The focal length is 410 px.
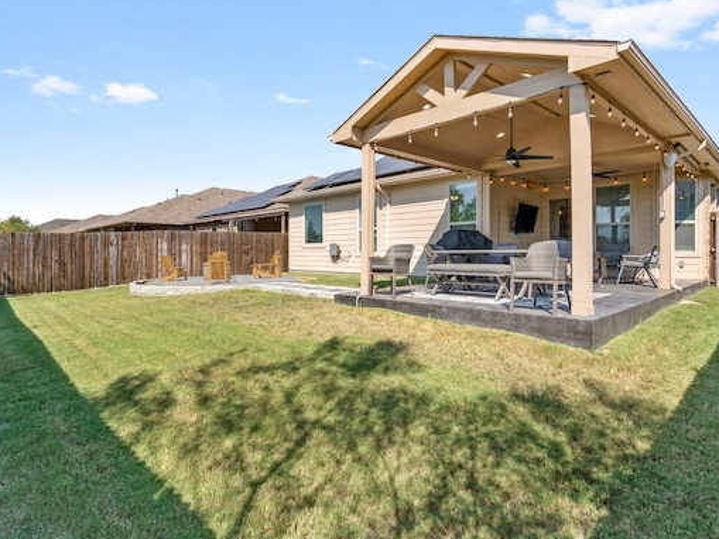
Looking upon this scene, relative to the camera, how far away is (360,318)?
581cm

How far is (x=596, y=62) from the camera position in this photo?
164 inches

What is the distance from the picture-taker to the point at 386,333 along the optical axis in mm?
5002

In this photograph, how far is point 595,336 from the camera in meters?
4.12

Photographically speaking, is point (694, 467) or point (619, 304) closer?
point (694, 467)

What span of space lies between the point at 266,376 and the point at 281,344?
0.96 meters

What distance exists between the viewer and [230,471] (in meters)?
2.38

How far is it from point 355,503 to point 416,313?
3.81m

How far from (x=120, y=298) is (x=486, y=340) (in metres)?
8.45

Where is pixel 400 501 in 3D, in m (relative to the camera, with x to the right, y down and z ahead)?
(0.21, 1.19, 2.11)

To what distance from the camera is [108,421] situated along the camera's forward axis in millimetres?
3005

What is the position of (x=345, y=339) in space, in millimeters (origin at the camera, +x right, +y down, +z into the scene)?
(-160, 818, 4813)

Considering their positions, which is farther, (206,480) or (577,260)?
(577,260)

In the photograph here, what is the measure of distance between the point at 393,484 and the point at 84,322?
6.34m

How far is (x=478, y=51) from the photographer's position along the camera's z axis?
5.18 meters

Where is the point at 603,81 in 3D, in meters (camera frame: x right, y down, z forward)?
(2.86, -2.20, 4.67)

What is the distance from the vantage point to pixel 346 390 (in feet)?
11.2

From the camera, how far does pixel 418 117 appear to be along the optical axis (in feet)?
19.9

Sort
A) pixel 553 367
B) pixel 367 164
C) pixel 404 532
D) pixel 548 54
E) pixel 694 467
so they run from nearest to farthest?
pixel 404 532
pixel 694 467
pixel 553 367
pixel 548 54
pixel 367 164

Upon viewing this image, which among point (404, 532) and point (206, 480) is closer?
point (404, 532)

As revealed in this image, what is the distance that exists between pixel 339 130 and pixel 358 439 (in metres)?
5.52

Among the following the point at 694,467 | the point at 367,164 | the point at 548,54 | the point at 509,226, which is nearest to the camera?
the point at 694,467

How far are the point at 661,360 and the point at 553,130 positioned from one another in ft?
18.7
